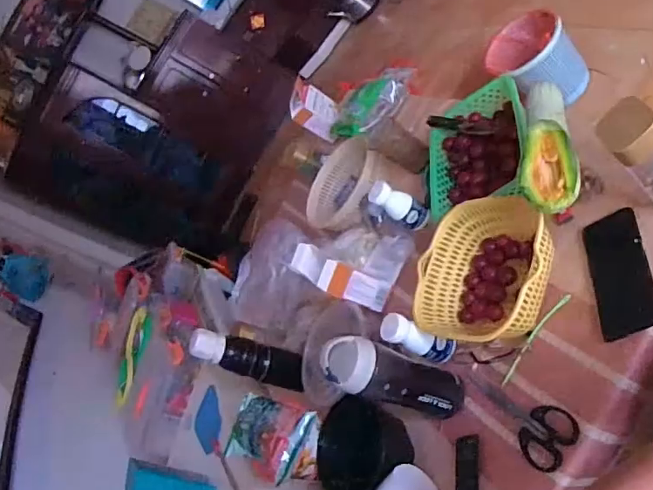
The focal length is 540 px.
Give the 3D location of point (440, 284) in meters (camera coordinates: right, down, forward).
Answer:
(0.160, 0.055, 0.739)

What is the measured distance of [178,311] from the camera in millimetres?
1628

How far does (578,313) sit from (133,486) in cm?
90.0

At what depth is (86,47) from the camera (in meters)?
2.781

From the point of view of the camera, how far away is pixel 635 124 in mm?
467

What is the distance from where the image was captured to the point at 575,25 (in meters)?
1.440

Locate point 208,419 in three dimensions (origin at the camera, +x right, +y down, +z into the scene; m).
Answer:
(-0.277, 0.365, 1.123)

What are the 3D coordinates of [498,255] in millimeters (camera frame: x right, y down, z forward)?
(236, 13, 709)

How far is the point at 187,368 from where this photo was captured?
1.329m

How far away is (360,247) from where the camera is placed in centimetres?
100.0

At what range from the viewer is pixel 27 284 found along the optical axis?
2.082m

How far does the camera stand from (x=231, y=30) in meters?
3.099

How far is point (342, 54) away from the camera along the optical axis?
2.971 m
